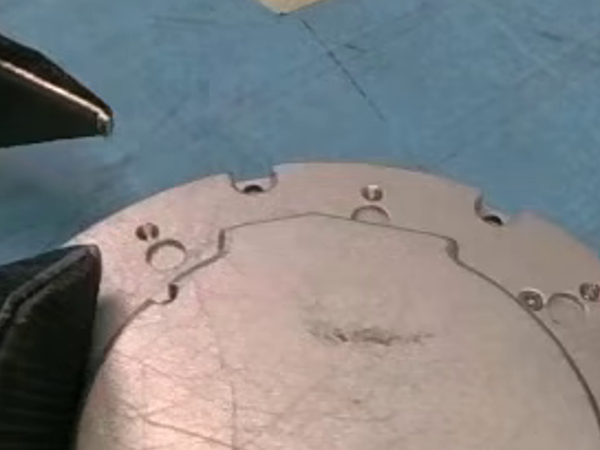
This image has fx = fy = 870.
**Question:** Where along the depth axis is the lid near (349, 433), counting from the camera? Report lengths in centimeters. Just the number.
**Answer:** 8.5

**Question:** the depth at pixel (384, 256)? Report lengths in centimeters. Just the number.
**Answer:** 10.1

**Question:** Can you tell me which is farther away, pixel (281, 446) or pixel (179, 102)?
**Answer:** pixel (179, 102)

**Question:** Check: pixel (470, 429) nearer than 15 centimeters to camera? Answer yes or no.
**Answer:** yes

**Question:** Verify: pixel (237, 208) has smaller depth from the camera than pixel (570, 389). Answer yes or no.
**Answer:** no

